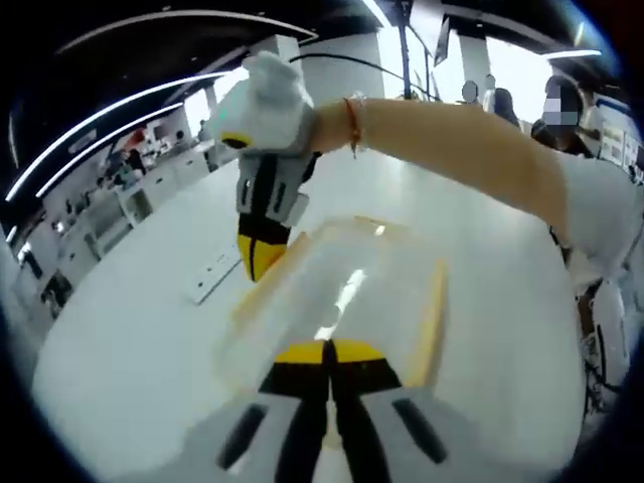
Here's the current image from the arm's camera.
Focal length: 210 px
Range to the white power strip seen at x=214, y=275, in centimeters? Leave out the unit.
30.8
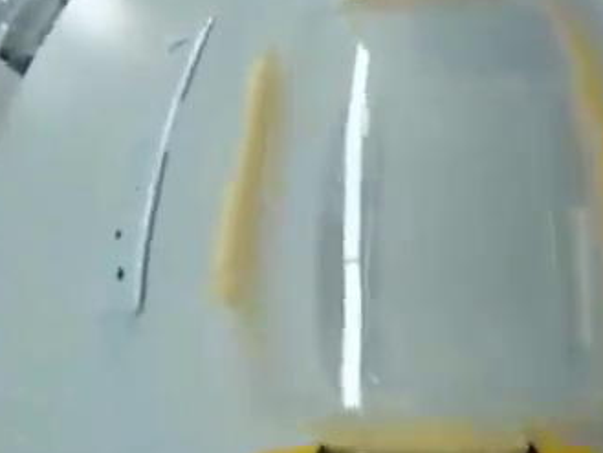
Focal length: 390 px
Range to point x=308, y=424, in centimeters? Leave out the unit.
19.1
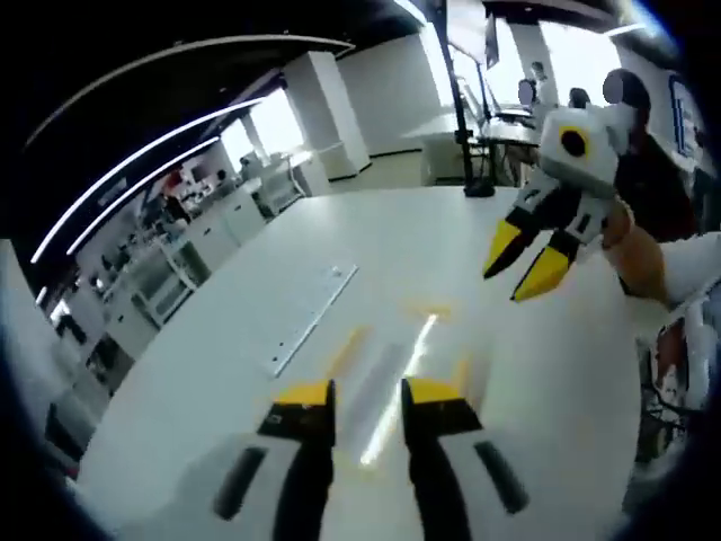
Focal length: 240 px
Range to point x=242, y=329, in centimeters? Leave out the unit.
48.1
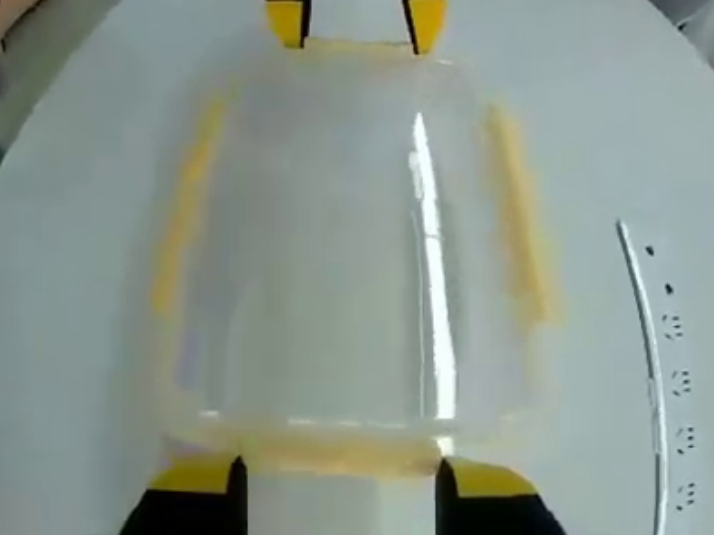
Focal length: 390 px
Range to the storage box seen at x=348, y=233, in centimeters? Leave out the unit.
22.9
